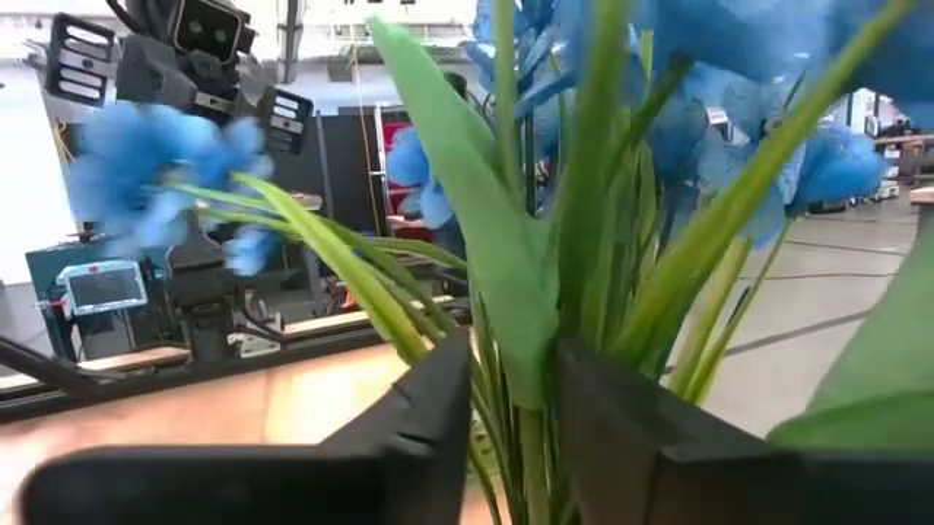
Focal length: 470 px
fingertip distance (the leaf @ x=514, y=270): 0.7in.
